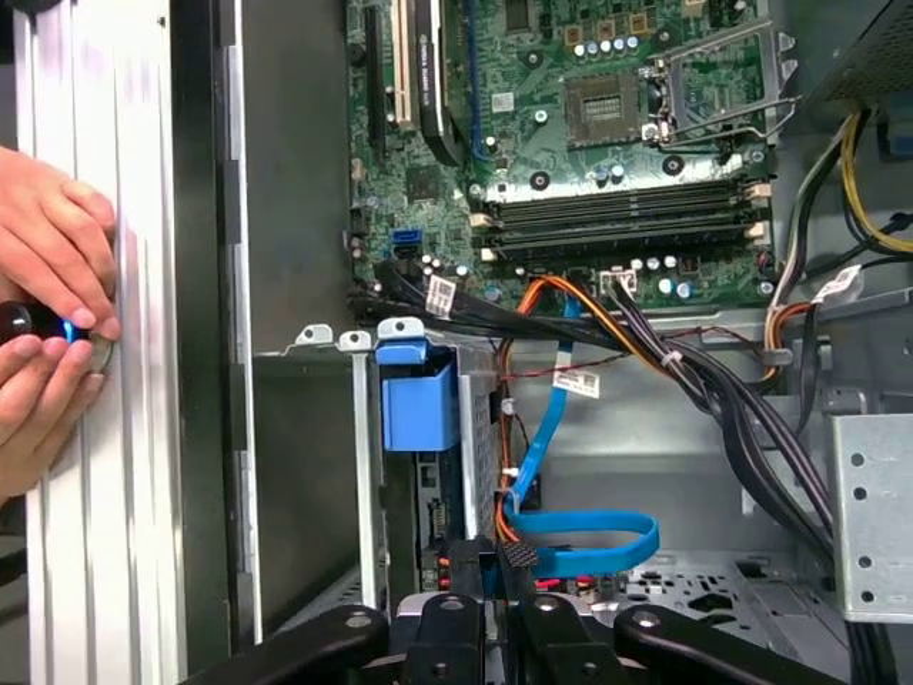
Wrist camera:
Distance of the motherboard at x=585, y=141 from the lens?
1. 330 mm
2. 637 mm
1
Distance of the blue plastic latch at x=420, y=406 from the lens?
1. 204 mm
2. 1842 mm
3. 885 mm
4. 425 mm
1
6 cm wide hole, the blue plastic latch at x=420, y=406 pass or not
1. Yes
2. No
1
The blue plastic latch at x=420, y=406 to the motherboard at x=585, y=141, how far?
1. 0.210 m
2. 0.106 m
1
